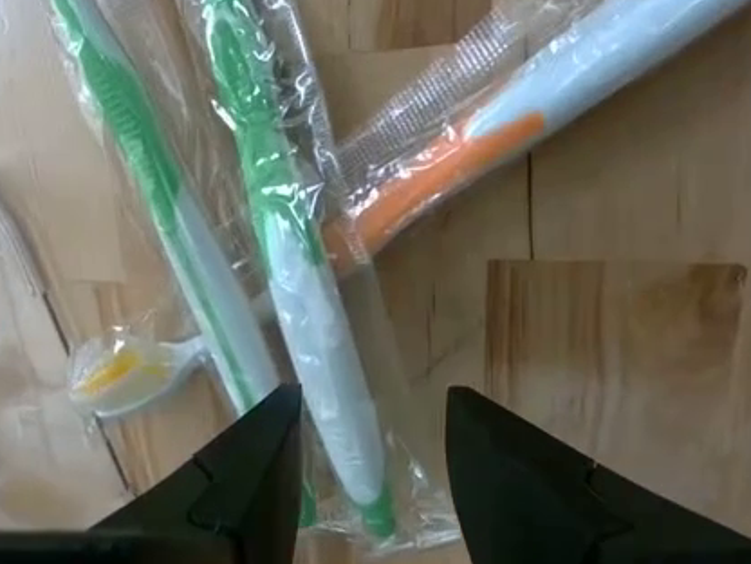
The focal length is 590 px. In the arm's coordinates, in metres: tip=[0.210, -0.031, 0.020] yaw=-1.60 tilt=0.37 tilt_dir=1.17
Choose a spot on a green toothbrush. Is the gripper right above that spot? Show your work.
Green toothbrush: pixel (213, 291)
Going straight down, the gripper lands at: (400, 386)
Offset right in the picture ≈ -0.037 m
Offset up in the picture ≈ 0.022 m
Picture right, in the arm's axes = (cos(yaw), sin(yaw)) = (cos(-1.60), sin(-1.60)) = (-0.029, -1.000)
Picture up, in the arm's axes = (-sin(yaw), cos(yaw)) = (1.000, -0.029)
Move = offset right × picture right + offset up × picture up = -0.037 × (-0.029, -1.000) + 0.022 × (1.000, -0.029) = (0.023, 0.036) m
Goal = tip + move = (0.210, -0.031) + (0.023, 0.036) = (0.233, 0.005) m
Distance to move = √(0.023² + 0.036²) = 0.043 m
Lined up (within 0.02 m)? 0.043 ≥ 0.02, so no
